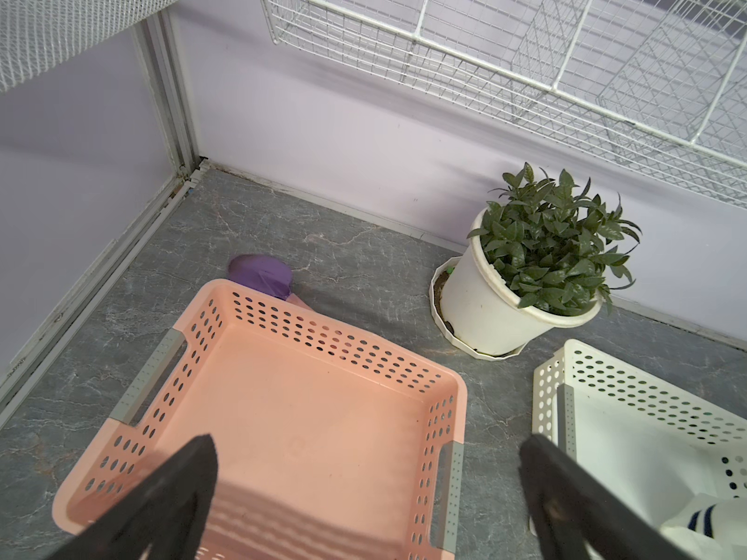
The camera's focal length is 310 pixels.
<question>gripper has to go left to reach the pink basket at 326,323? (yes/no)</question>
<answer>yes</answer>
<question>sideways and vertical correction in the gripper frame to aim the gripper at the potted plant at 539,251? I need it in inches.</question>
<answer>Go 8.4 inches right and 2.3 inches down.</answer>
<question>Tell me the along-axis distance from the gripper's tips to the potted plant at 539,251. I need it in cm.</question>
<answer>28.6 centimetres forward.</answer>
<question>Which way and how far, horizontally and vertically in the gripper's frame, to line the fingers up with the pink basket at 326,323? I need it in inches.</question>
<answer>Move 1.5 inches left and 4.4 inches down.</answer>
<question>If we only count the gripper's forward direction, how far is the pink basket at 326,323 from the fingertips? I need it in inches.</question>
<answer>8.8 inches ahead.</answer>
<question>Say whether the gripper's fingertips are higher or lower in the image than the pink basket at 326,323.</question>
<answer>The gripper's fingertips are lower in the image.</answer>
